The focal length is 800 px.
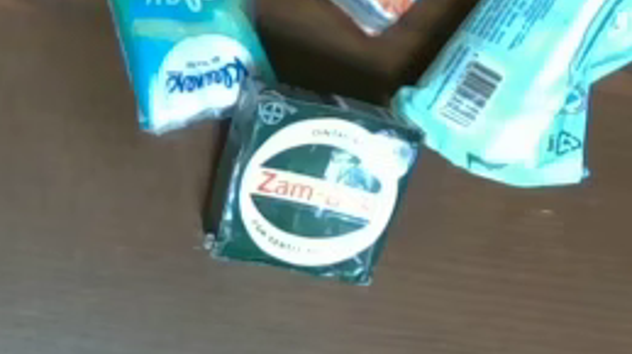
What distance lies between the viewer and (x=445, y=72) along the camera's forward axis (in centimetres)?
30.3

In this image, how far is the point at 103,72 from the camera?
299 millimetres

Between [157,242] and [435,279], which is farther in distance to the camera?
[435,279]

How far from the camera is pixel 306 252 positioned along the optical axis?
0.285m

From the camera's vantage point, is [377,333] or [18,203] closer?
[18,203]

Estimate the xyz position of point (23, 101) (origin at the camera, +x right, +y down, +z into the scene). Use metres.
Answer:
(-0.111, -0.029, 0.291)

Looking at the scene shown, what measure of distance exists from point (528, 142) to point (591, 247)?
70mm

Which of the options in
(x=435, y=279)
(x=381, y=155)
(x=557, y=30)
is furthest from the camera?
(x=435, y=279)

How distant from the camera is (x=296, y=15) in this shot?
319 mm

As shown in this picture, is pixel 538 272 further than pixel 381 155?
Yes

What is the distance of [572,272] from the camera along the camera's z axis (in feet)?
1.126

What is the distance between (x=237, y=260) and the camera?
0.283 metres

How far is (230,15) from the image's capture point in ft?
0.903

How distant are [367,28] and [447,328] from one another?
12.5 cm

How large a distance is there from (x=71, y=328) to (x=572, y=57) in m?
0.211

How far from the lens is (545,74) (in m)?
0.302

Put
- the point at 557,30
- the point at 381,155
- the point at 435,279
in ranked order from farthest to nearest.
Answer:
1. the point at 435,279
2. the point at 557,30
3. the point at 381,155

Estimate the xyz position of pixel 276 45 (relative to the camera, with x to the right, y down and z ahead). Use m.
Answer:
(-0.016, -0.052, 0.316)

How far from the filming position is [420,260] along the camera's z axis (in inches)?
12.87

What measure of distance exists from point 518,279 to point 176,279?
0.141m

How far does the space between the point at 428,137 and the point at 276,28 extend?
2.87 inches

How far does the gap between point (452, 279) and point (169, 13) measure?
0.510ft

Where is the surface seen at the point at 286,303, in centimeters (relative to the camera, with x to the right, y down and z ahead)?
(-1.2, 5.0, 31.2)
